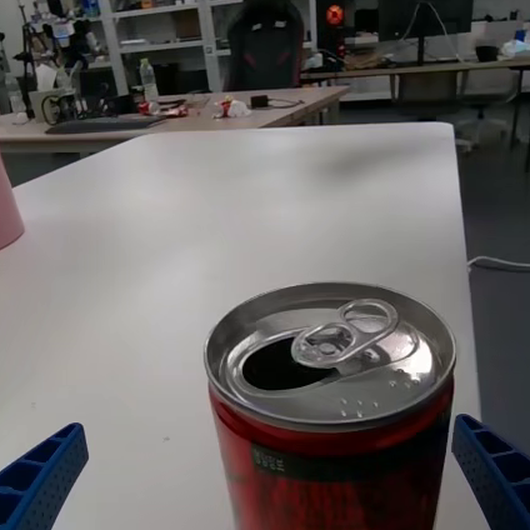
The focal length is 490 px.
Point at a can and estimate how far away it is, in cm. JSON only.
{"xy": [333, 435], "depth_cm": 8.7}
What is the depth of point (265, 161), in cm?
70.1
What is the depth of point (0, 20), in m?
7.30
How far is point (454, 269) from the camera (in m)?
0.35
